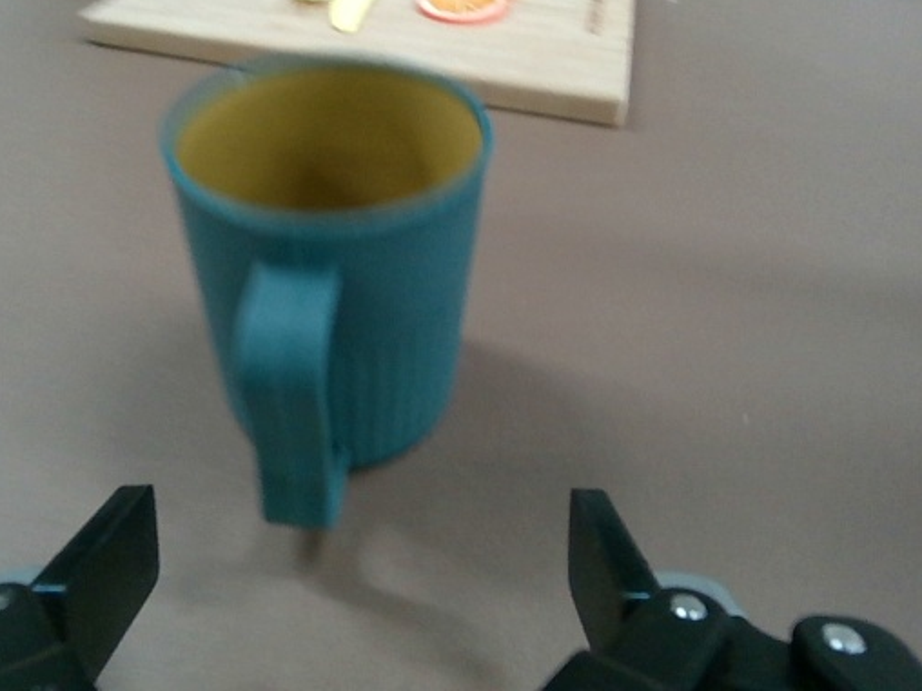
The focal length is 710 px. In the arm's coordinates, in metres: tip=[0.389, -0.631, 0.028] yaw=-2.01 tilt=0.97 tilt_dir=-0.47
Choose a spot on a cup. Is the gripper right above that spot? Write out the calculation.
Cup: at (329, 292)
Spot straight below the gripper: (364, 590)
Gap right in the image ~ -0.006 m
Gap up in the image ~ 0.023 m
Image right, in the arm's axes = (cos(yaw), sin(yaw)) = (cos(-2.01), sin(-2.01)) = (-0.425, -0.905)
Image up, in the arm's axes = (-sin(yaw), cos(yaw)) = (0.905, -0.425)
Move = gap right * image right + gap up * image up = -0.006 * (-0.425, -0.905) + 0.023 * (0.905, -0.425) = (0.023, -0.004) m
New position = tip + move = (0.389, -0.631) + (0.023, -0.004) = (0.412, -0.635) m
Distance to move = sqrt(0.023**2 + (-0.004)**2) = 0.023 m
Lined up (within 0.02 m)? 0.023 >= 0.02, so no
